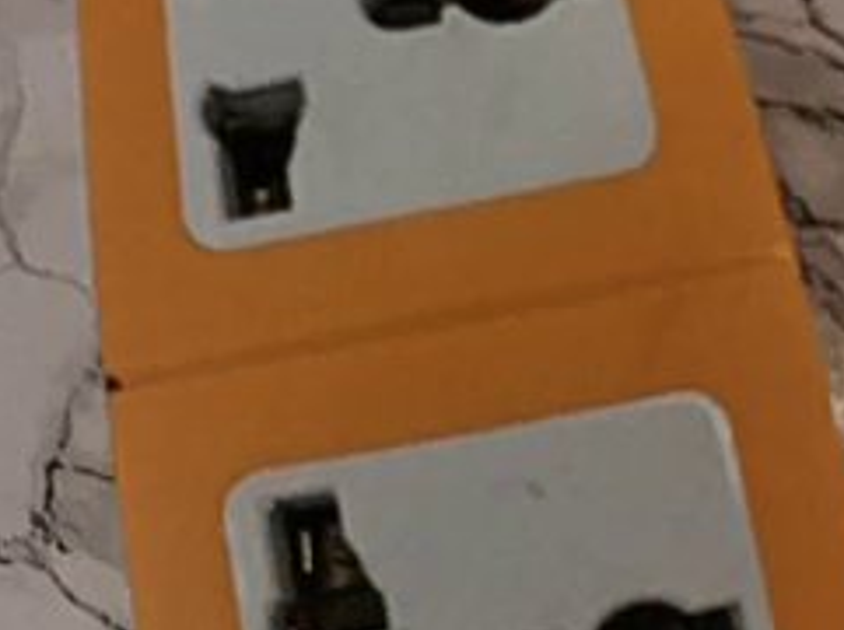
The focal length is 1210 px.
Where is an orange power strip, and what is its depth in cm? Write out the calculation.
Location: (467, 376)
Endpoints: (107, 332), (778, 205)
Apparent size = sqrt((778 - 107)**2 + (332 - 205)**2) = 683 px
True size ~ 4.7 cm
Distance from the camera = focal length * true size / apparent size = 1210 * 4.7 / 683 = 8.3 cm
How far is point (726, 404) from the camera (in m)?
0.078
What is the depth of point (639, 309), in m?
0.080
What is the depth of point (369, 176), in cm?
8.3
